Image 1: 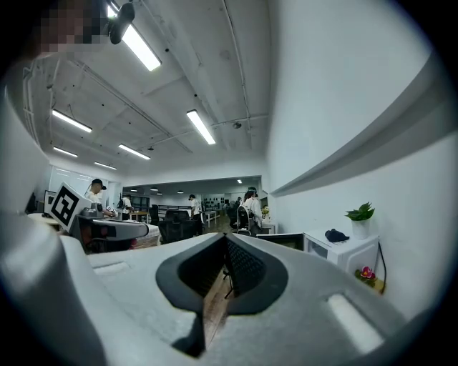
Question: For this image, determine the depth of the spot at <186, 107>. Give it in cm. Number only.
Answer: 221

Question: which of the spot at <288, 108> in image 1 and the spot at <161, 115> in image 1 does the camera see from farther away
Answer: spot at <161, 115> in image 1

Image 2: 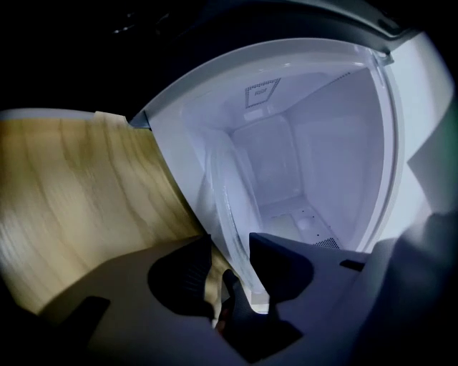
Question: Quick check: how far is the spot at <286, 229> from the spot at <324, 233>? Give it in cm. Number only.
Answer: 9

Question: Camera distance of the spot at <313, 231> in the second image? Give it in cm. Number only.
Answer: 21

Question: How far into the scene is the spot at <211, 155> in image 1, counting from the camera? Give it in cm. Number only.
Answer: 409

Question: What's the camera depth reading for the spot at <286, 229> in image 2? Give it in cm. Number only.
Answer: 25

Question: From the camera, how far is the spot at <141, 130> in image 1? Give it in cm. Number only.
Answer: 285

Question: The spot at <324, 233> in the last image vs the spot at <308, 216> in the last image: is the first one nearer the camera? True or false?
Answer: True.

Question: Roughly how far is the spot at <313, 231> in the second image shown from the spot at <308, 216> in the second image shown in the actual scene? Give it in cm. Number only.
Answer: 5

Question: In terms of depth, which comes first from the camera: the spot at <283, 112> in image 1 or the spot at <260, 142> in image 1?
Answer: spot at <283, 112> in image 1

